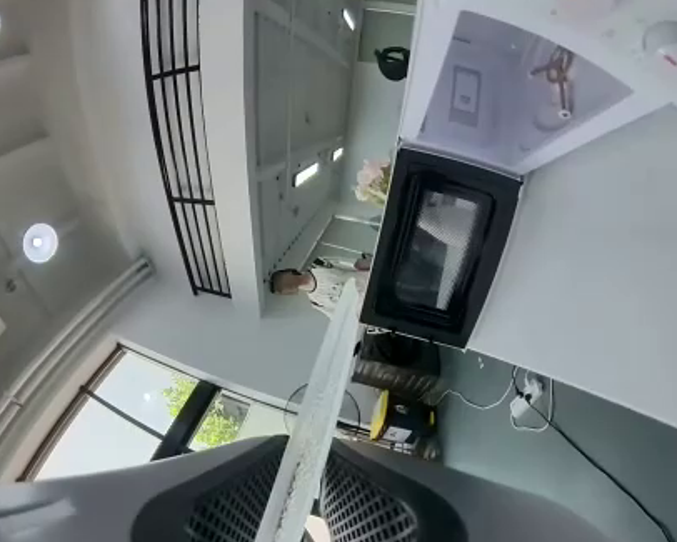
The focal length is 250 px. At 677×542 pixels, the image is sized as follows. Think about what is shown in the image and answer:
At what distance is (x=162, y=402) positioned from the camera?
2.626m

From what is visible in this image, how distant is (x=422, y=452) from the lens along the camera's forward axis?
1940 millimetres

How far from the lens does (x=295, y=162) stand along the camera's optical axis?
361.0 centimetres

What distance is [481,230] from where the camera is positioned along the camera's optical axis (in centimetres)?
44.6

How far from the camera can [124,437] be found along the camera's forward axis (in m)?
2.131

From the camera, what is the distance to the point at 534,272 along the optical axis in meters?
0.355

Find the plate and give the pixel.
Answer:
[314,434]

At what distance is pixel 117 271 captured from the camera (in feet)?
11.367

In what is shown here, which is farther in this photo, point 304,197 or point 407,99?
point 304,197

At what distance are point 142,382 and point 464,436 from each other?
403.5 centimetres

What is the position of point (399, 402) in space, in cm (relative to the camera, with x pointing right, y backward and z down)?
(62.7, -222.9, 126.8)

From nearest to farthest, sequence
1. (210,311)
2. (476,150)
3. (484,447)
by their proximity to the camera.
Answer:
1. (476,150)
2. (484,447)
3. (210,311)

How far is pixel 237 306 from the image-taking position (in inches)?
137.31

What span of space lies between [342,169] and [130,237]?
13.917 feet

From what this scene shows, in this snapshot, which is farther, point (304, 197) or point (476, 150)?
point (304, 197)

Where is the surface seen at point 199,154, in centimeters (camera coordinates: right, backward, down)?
(-148.0, -248.0, -134.3)

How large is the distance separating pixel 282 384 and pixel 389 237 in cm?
296.9

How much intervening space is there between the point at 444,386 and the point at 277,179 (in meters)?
3.119
